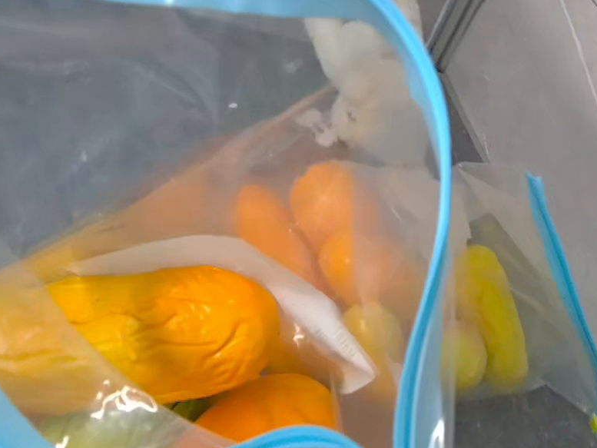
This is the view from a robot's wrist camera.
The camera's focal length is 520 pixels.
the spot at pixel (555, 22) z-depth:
59.7 cm.
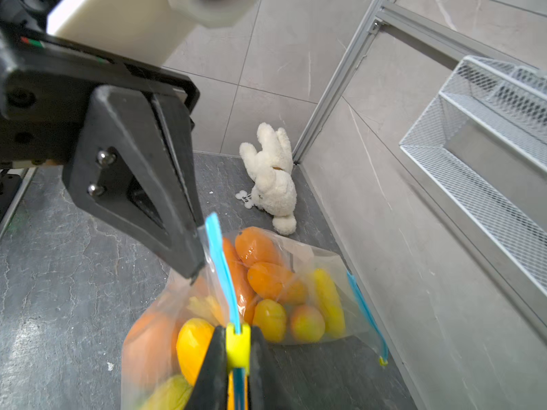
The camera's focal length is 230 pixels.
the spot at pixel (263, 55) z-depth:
59.4 cm.
